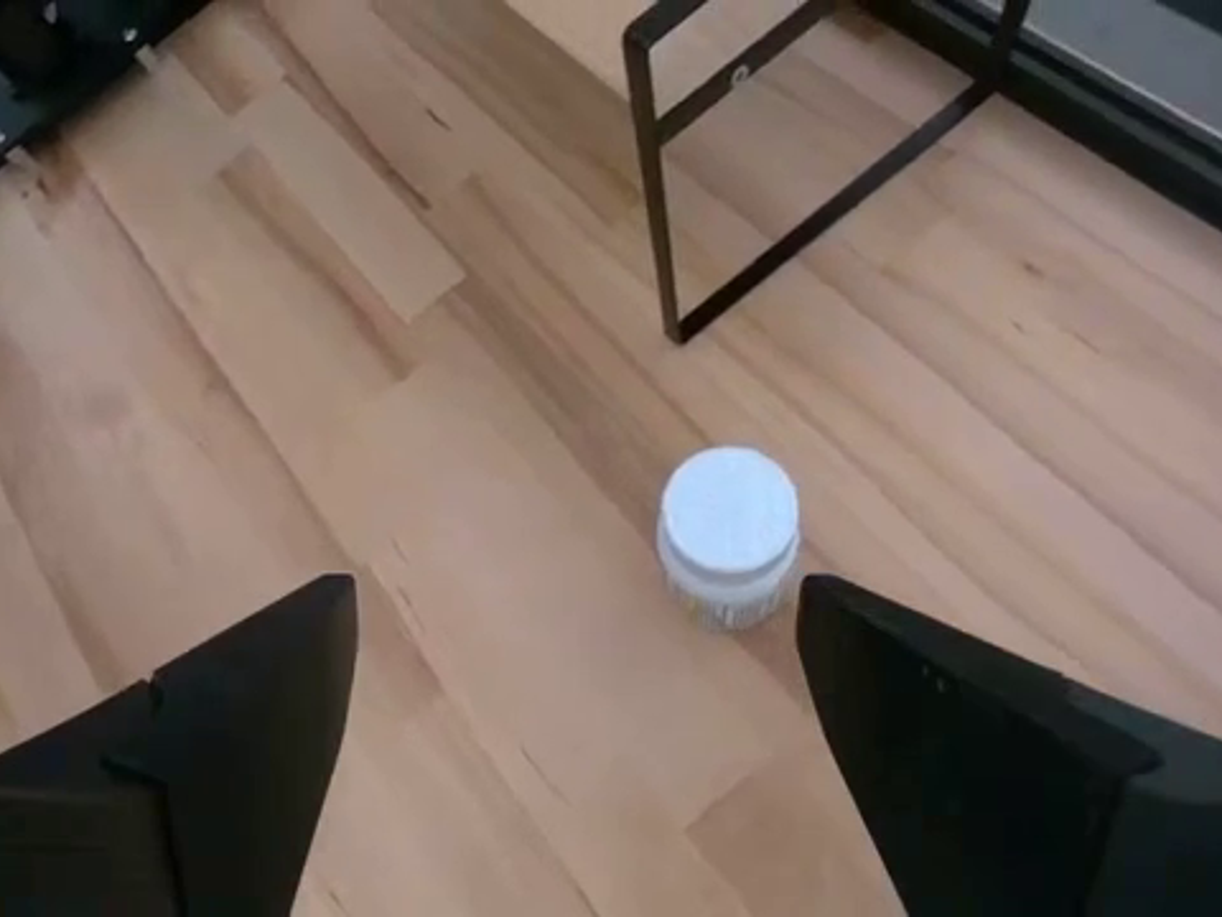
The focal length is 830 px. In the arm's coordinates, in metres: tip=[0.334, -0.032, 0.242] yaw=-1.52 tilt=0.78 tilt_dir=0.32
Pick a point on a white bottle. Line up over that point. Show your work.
White bottle: at (726, 531)
Where the gripper would land: (696, 738)
Offset right in the picture ~ 0.020 m
Offset up in the picture ~ 0.058 m
Picture right, in the arm's axes = (cos(yaw), sin(yaw)) = (cos(-1.52), sin(-1.52)) = (0.051, -0.999)
Picture up, in the arm's axes = (-sin(yaw), cos(yaw)) = (0.999, 0.051)
Move = offset right * picture right + offset up * picture up = 0.020 * (0.051, -0.999) + 0.058 * (0.999, 0.051) = (0.059, -0.017) m
Target = tip + move = (0.334, -0.032) + (0.059, -0.017) = (0.393, -0.049) m
Length of the move = sqrt(0.059**2 + (-0.017)**2) = 0.061 m
Lined up before moving (within 0.02 m)? 0.061 >= 0.02, so no
